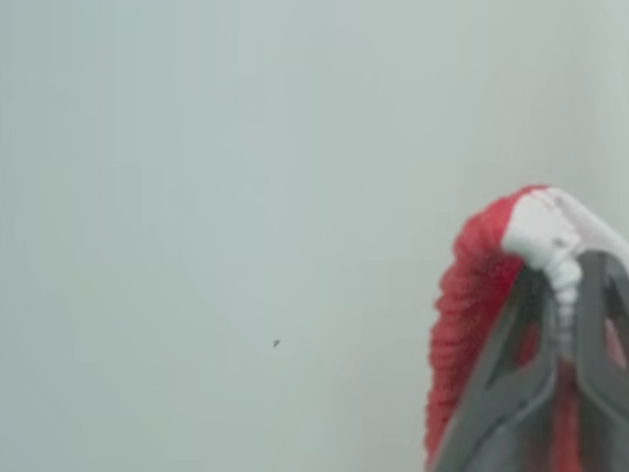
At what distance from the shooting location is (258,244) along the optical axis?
546mm

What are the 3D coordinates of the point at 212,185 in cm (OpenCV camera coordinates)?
(-6.2, -3.2, 52.5)

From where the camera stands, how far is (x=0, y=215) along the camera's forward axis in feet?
1.520

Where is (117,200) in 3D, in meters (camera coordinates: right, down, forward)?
(-0.111, -0.020, 0.494)

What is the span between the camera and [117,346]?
504 mm

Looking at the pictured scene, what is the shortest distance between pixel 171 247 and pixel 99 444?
0.128 m

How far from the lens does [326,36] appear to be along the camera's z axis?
55.8 centimetres

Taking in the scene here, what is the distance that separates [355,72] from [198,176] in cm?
14.3

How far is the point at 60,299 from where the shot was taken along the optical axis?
484 millimetres

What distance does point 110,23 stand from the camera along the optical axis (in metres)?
0.483

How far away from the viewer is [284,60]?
1.777ft

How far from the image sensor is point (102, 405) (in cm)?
50.4

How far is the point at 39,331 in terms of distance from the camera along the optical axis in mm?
480

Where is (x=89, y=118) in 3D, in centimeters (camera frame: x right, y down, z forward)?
(-12.3, -6.7, 48.2)
